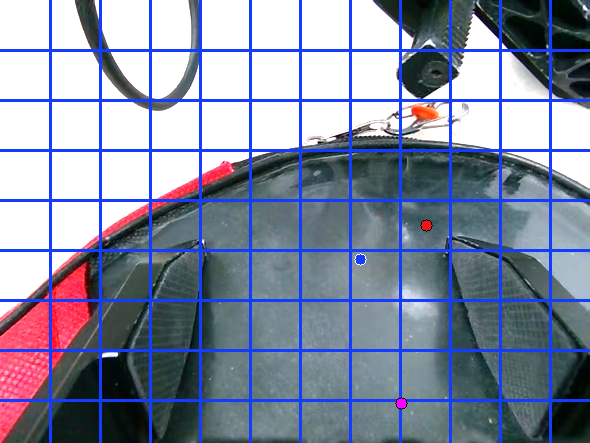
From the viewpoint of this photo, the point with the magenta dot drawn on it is 8.4 centimetres away.
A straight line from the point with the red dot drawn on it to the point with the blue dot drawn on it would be 2.5 centimetres long.
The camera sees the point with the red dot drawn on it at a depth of 11.2 centimetres.
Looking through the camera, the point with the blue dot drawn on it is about 10.5 centimetres away.
